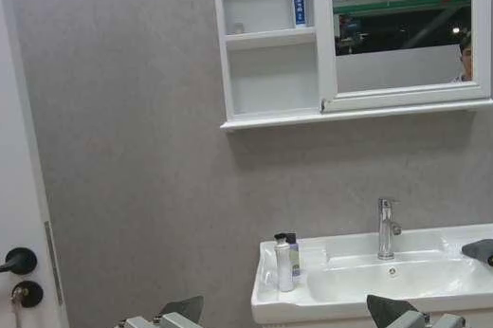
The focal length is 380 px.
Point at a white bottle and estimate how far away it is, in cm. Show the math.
Position in the image: (283, 248)
Edge pixels: (281, 233), (286, 291)
Apparent size = sqrt((286 - 281)^2 + (291 - 233)^2) = 58 px
Real size: about 14.6 cm
Depth = focal length * real size / apparent size = 380 * 14.6 / 58 = 95.7 cm
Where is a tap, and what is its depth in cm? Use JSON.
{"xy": [391, 227], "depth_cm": 112.6}
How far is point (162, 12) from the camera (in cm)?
111.5
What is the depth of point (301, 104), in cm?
114.1
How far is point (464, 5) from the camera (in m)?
1.028
